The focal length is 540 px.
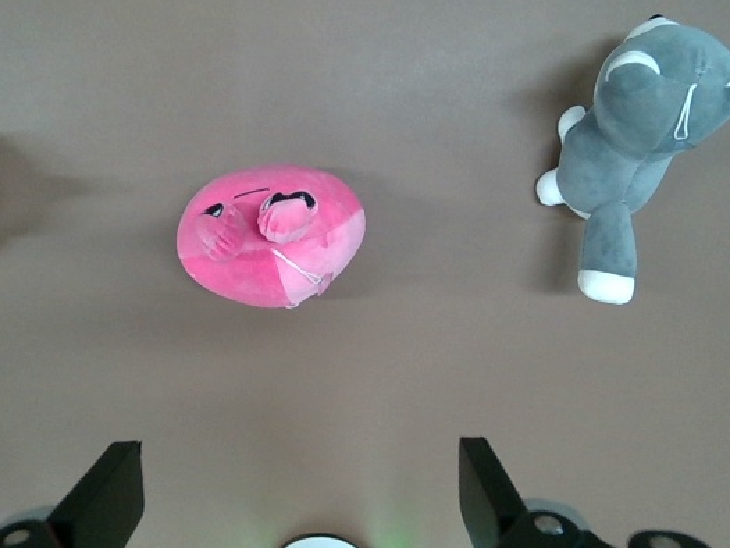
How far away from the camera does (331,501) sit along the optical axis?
0.723 m

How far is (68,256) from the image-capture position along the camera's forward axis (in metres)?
0.624

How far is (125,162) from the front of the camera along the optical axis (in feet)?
1.967

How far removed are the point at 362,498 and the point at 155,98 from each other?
22.22 inches

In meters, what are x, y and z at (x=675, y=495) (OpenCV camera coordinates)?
(0.410, 0.293, 0.742)

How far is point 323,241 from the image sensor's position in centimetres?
49.9

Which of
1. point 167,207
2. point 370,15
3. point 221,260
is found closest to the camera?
point 221,260

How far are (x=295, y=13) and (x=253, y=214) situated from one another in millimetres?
249

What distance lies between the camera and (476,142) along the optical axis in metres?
0.613

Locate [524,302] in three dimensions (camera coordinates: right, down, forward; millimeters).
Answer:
(193, 34, 664)

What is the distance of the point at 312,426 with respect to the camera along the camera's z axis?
694mm

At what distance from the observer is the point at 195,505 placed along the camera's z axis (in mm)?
717

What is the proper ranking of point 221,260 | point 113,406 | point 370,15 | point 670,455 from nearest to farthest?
point 221,260 < point 370,15 < point 113,406 < point 670,455

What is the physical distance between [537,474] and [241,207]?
20.77 inches

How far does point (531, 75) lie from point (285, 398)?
0.481m

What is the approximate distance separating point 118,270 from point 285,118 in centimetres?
27.0

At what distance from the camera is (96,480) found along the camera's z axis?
0.125 metres

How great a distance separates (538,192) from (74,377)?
609 millimetres

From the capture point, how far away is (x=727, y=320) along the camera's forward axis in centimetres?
68.2

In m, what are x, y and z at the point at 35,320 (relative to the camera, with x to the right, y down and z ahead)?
(-0.407, 0.058, 0.642)

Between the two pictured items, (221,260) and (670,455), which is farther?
(670,455)

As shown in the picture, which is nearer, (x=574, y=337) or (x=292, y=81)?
(x=292, y=81)

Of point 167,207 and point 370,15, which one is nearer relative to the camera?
point 370,15
